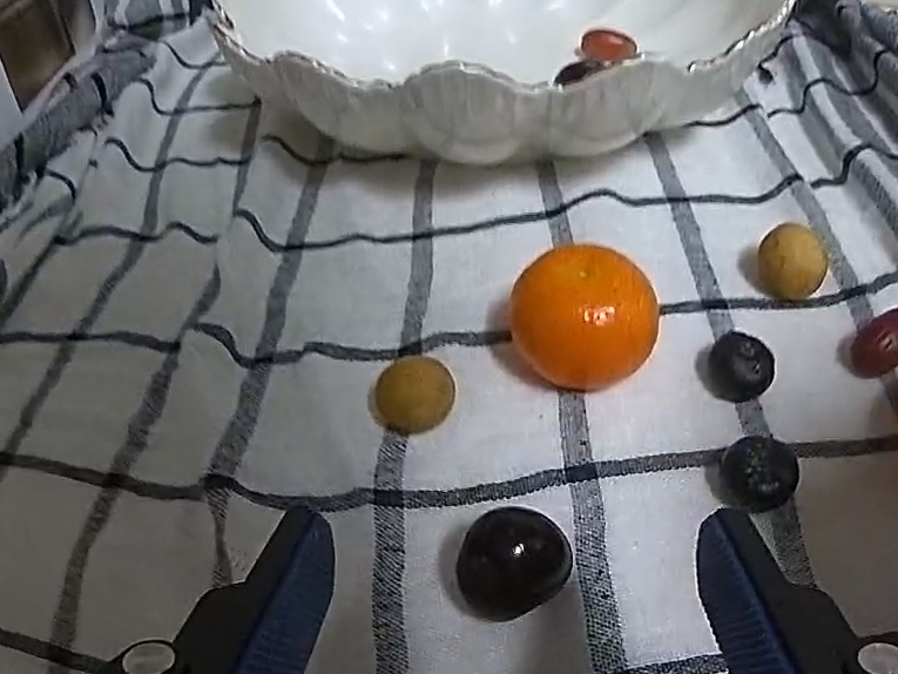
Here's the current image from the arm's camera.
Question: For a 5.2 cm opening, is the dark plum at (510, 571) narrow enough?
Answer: yes

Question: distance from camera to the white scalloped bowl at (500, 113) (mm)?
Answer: The white scalloped bowl at (500, 113) has a depth from the camera of 246 mm.

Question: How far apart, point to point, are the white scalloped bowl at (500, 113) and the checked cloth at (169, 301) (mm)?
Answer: Straight-line distance, the white scalloped bowl at (500, 113) to the checked cloth at (169, 301): 145 mm.

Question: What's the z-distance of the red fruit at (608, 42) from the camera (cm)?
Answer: Looking through the camera, the red fruit at (608, 42) is about 35.6 cm away.

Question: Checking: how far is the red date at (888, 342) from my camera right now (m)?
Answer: Along the camera's viewing axis, the red date at (888, 342) is 0.216 m out.

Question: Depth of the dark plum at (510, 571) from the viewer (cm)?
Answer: The dark plum at (510, 571) is at a depth of 16.2 cm.

